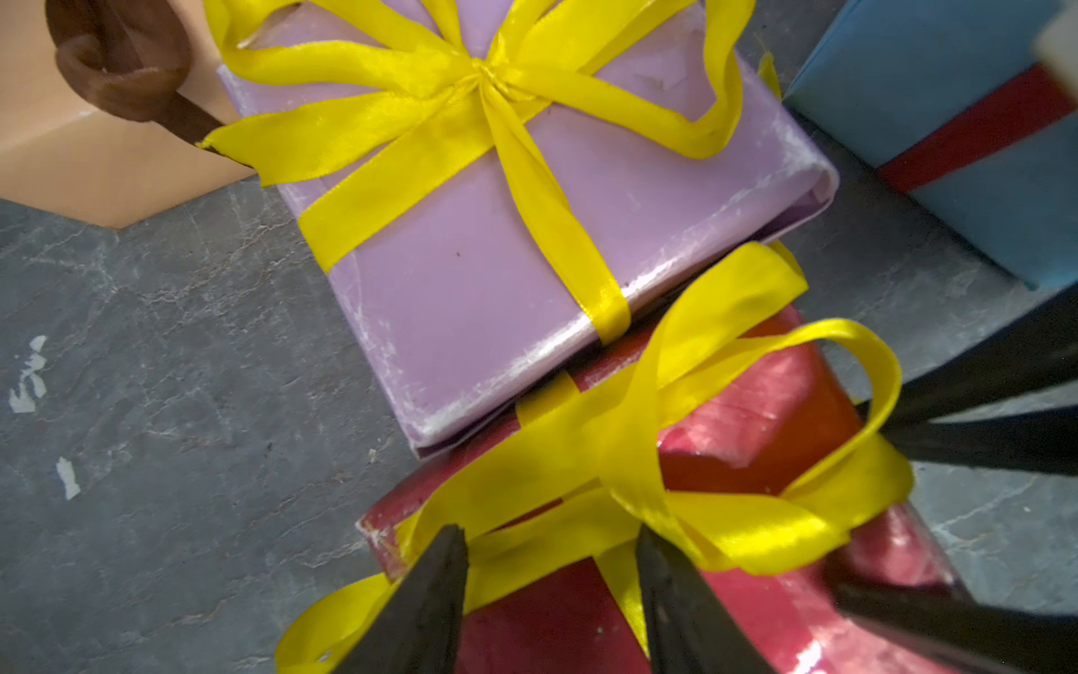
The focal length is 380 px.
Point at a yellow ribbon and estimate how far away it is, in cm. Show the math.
Position in the image: (780, 534)
Endpoints: (520, 588), (875, 336)
Size in the image = √((875 - 520)² + (588 - 336)²) = 435 px
Physical size ≈ 10.3 cm
Depth = focal length × physical size / size in the image = 380 × 10.3 / 435 = 9.0 cm
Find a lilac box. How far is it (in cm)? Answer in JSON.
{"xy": [466, 319], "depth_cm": 10.5}
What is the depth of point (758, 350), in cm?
9.2
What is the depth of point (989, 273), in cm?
17.1
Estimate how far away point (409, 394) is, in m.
0.10
